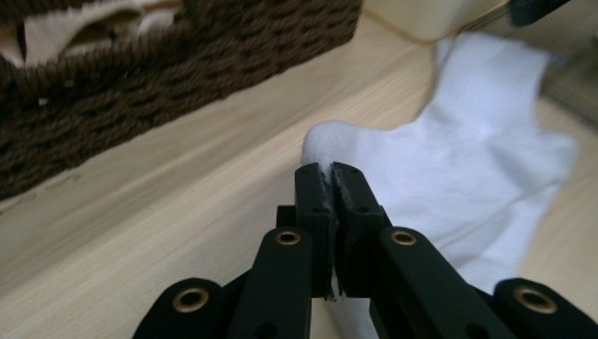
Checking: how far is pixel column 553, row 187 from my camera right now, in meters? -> 0.189 meters.
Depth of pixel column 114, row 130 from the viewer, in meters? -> 0.178 meters.
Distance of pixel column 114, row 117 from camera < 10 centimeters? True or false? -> False.
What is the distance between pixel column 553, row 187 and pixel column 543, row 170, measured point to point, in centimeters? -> 1.3 centimeters.
